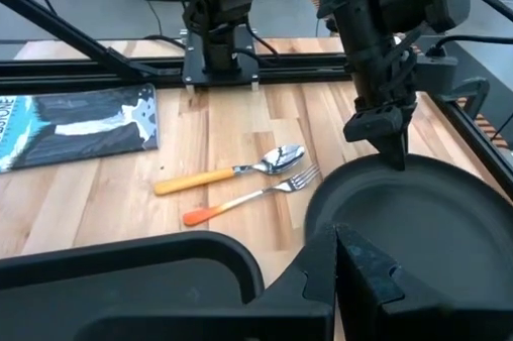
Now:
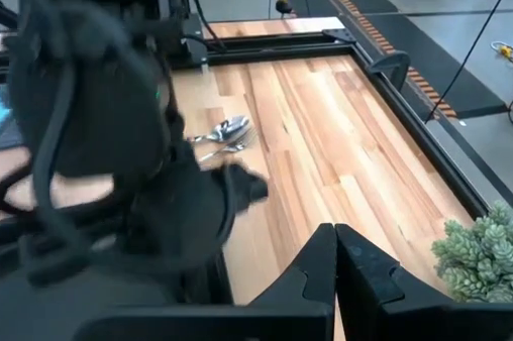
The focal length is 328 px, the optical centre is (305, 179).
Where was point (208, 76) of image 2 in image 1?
[258, 95]
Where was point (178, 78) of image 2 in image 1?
[225, 96]
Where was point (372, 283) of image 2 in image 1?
on the gripper
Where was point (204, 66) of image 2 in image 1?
[254, 83]
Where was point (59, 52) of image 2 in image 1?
moved
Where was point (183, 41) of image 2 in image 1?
[234, 56]
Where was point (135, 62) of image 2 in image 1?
moved
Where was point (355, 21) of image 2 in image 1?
hidden
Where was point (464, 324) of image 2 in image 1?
on the gripper
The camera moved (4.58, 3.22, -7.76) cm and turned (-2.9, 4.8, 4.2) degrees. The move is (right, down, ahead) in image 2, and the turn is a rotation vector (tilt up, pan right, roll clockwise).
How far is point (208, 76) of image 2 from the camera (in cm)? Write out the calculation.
Match in image 1: (258, 95)
Lens distortion: small
With the camera's turn undone = (258, 95) rotated by (2.9, -4.8, -4.2) degrees = (222, 80)
Disparity in x = 222 - 208 = 14 px
Pixels from centre = 222 - 305 = -83 px
Depth = (focal length * move right - pixels from centre * move ahead) / disparity = (328 * 4.58 - (-83) * (-7.76)) / 14 = (1502.24 - 644.08) / 14 = 858.16 / 14 = 61.3 cm
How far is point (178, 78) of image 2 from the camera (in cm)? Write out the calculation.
Match in image 1: (225, 96)
Lens distortion: small
With the camera's turn undone = (225, 96) rotated by (2.9, -4.8, -4.2) degrees = (187, 83)
Disparity in x = 187 - 178 = 9 px, too small to triangulate
Depth by eye ≈ 59.6 cm
